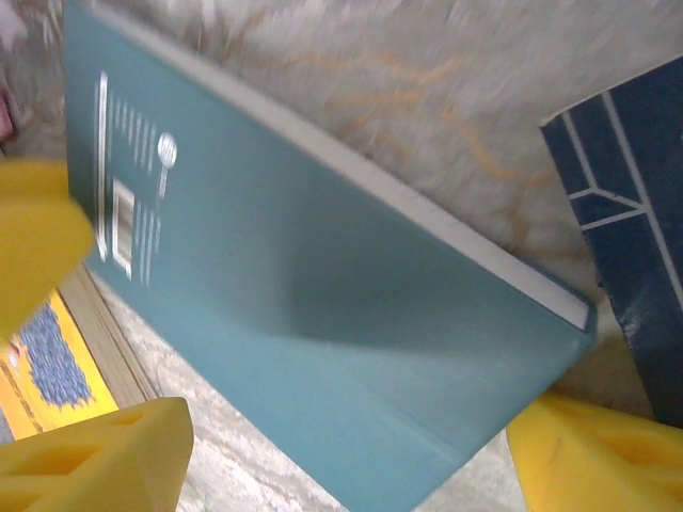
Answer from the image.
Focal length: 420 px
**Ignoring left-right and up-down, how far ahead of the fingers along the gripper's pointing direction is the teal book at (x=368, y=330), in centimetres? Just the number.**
0.6

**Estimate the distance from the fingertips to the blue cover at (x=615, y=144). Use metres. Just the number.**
0.073

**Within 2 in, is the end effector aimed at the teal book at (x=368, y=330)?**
yes

